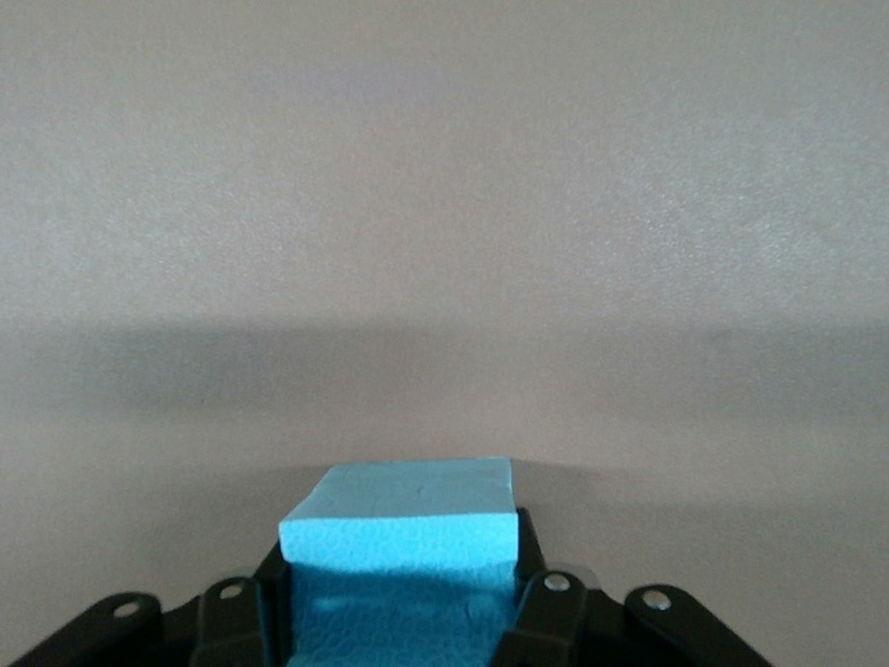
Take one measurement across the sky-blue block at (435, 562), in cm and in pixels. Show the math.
Actual size: about 5.2 cm
Opposite edges: (289, 562), (516, 562)
Size in the image = 516 - 289 = 227 px
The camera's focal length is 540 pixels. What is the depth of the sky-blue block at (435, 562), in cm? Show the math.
Distance = focal length * actual size / size in the image = 540 * 5.2 / 227 = 12.4 cm
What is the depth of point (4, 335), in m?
0.190
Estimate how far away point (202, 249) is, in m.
0.183
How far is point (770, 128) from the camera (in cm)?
16.7
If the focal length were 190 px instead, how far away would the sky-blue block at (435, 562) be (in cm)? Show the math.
Distance = focal length * actual size / size in the image = 190 * 5.2 / 227 = 4.4 cm
